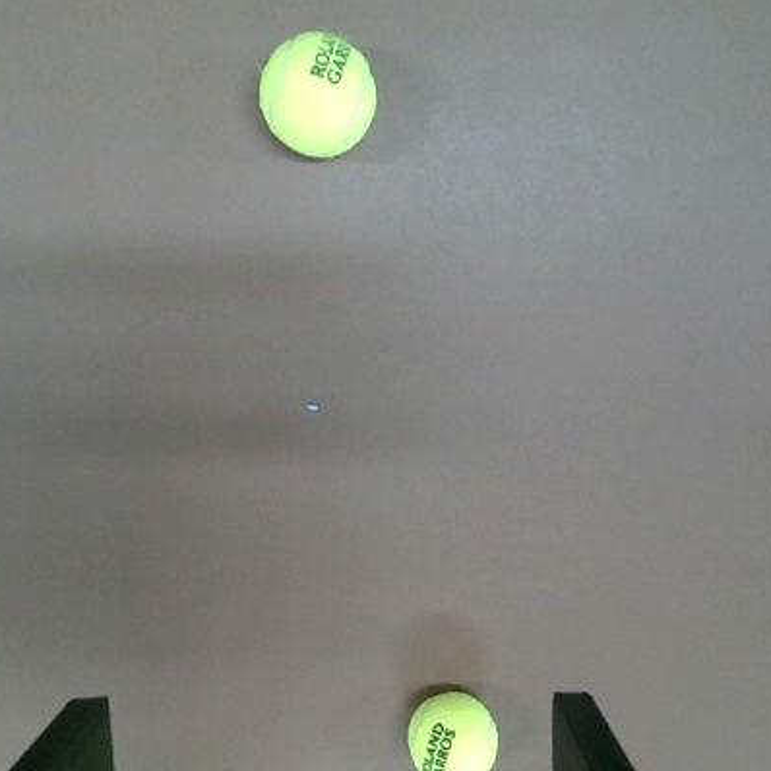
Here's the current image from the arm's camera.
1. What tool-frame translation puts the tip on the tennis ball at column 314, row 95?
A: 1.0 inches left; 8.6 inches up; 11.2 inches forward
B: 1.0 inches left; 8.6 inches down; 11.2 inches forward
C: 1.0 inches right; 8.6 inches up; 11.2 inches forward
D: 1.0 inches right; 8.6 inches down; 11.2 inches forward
A
